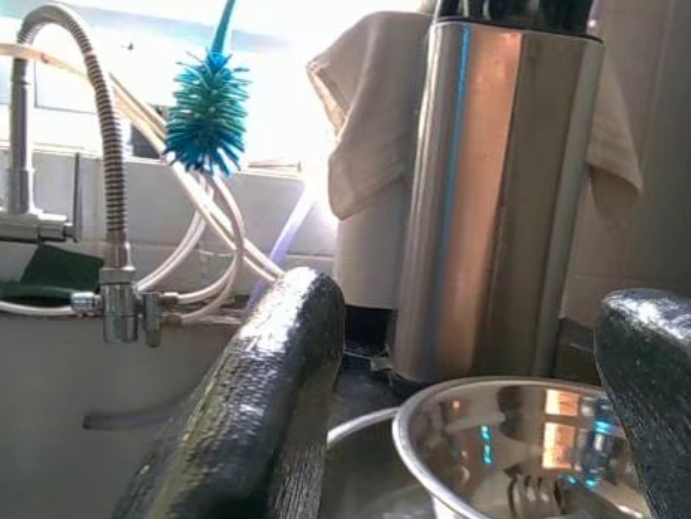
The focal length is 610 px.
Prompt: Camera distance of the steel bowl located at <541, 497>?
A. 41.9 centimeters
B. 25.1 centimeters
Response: B. 25.1 centimeters

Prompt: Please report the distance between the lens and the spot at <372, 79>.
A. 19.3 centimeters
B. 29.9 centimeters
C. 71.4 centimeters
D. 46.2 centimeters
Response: D. 46.2 centimeters

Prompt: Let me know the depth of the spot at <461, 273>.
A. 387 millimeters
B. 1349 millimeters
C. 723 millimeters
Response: A. 387 millimeters

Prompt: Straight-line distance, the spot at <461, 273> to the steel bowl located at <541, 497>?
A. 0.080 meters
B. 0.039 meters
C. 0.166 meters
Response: C. 0.166 meters

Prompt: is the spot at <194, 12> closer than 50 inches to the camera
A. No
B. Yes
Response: B. Yes

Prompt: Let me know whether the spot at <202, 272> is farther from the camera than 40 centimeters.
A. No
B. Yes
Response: B. Yes

